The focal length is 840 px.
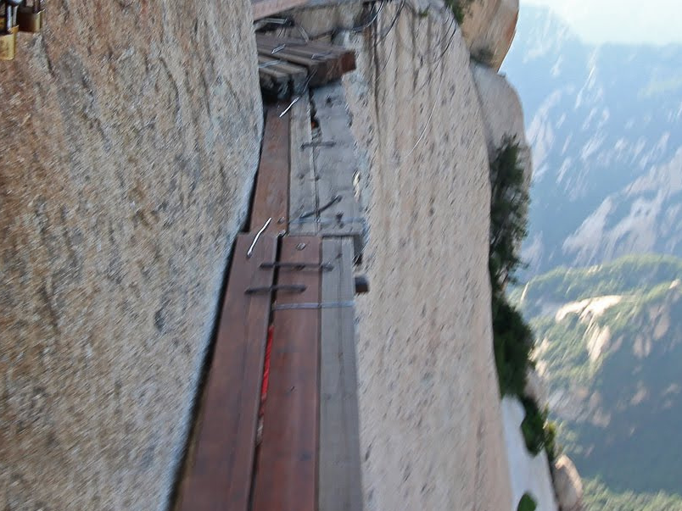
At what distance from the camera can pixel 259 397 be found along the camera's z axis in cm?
255

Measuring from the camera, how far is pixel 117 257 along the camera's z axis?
6.66 feet

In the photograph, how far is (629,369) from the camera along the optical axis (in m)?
60.9

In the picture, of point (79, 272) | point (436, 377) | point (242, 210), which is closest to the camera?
point (79, 272)

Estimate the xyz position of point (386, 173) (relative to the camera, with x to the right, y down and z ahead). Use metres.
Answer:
(0.35, -0.64, 6.54)

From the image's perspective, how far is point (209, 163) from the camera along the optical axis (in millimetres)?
2955

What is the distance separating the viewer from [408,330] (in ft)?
22.5

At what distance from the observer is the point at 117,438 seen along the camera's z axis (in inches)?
79.8

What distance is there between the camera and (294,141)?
4.21 metres

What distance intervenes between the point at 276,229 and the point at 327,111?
1387mm

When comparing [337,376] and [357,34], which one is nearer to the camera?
[337,376]

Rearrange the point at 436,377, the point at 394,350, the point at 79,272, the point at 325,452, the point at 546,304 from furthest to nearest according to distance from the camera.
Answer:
the point at 546,304 > the point at 436,377 > the point at 394,350 > the point at 325,452 > the point at 79,272

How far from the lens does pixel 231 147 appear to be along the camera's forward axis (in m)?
3.39

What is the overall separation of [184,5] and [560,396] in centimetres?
5948

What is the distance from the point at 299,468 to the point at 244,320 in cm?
69

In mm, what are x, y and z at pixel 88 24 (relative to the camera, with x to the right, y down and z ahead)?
(-573, -526, 1884)

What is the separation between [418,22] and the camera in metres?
7.81

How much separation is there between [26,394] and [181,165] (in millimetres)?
1145

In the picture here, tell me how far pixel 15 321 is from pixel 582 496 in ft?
54.4

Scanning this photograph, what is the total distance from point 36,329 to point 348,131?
2935 millimetres

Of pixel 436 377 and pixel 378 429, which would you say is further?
pixel 436 377

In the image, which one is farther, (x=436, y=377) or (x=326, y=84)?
(x=436, y=377)

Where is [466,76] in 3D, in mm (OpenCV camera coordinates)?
(1607, -2285, 10659)
